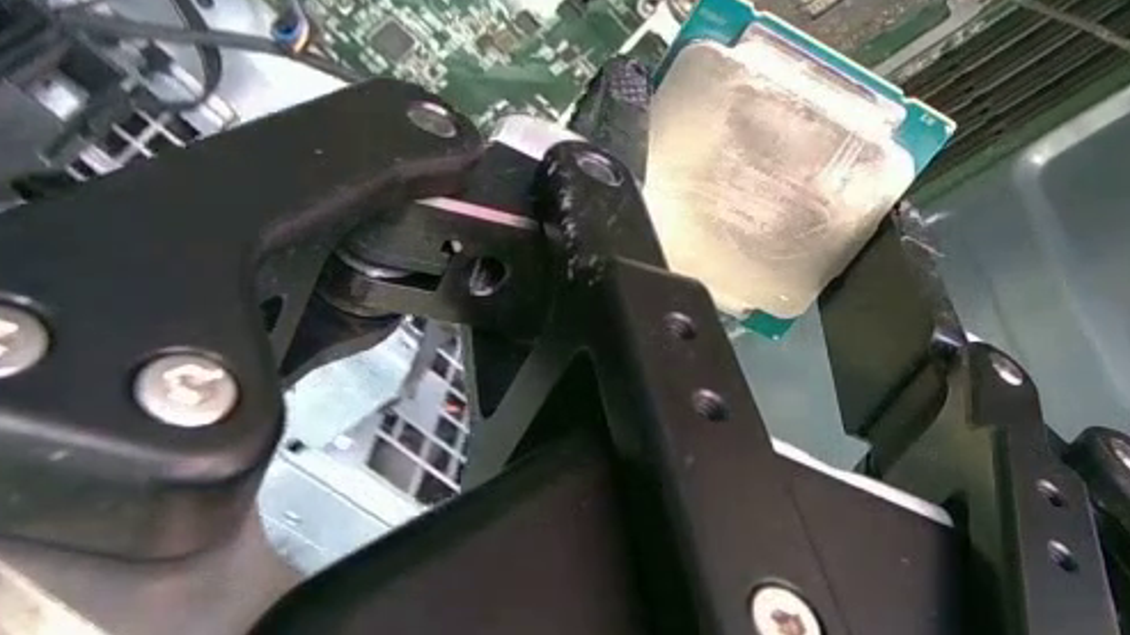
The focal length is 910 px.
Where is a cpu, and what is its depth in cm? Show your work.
Position in the image: (768, 182)
Opposite edges: (658, 68), (865, 241)
Size in pixels = √((865 - 658)² + (241 - 68)²) = 270 px
Physical size ≈ 4.4 cm
Depth = focal length × physical size / size in pixels = 910 × 4.4 / 270 = 14.8 cm
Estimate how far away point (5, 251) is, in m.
0.062
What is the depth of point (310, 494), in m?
0.305
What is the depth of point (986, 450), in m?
0.098
